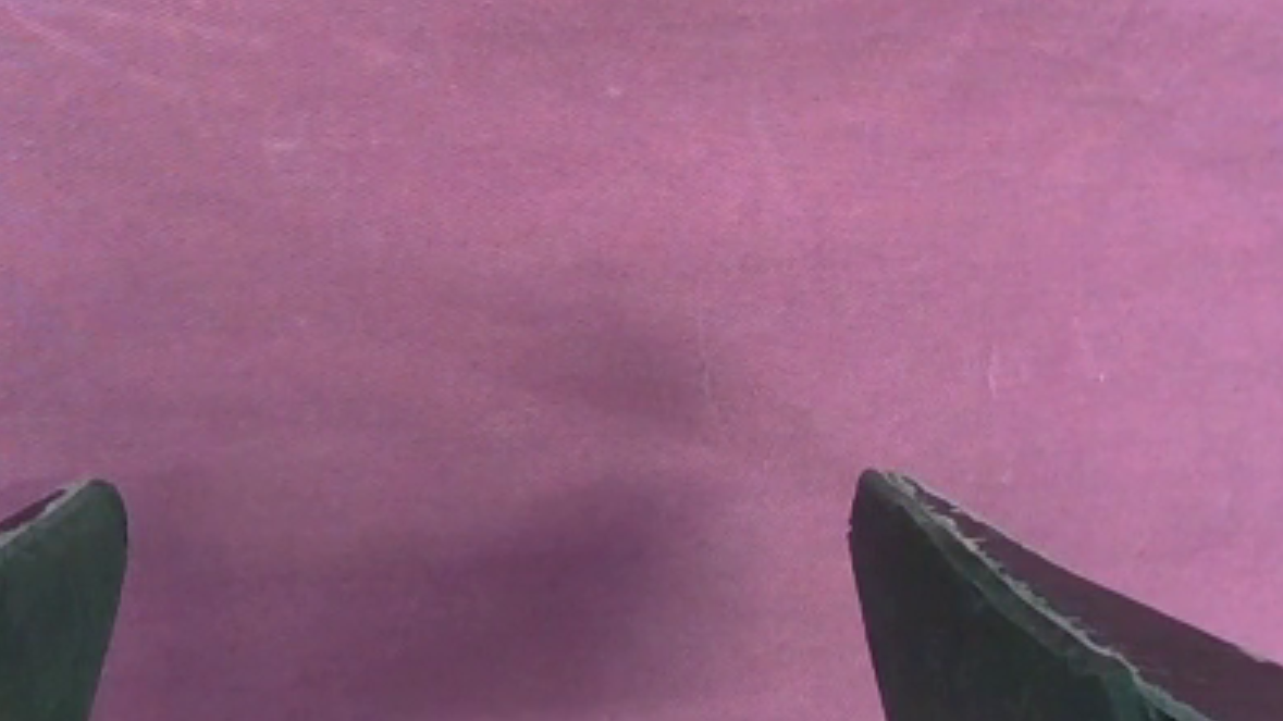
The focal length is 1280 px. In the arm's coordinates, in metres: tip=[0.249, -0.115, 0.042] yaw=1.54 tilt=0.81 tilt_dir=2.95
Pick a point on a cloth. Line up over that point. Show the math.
Cloth: pixel (484, 40)
Where the gripper would land: (463, 456)
Offset right in the picture: about 0.002 m
Offset up in the picture: about 0.057 m
Picture right, in the arm's axes = (cos(yaw), sin(yaw)) = (cos(1.54), sin(1.54)) = (0.031, 1.000)
Picture up, in the arm's axes = (-sin(yaw), cos(yaw)) = (-1.000, 0.031)
Move = offset right * picture right + offset up * picture up = 0.002 * (0.031, 1.000) + 0.057 * (-1.000, 0.031) = (-0.057, 0.004) m
New position = tip + move = (0.249, -0.115) + (-0.057, 0.004) = (0.192, -0.111) m
Distance to move = sqrt((-0.057)^2 + 0.004^2) = 0.057 m
Lined up already (within 0.02 m)? 0.057 >= 0.02, so no
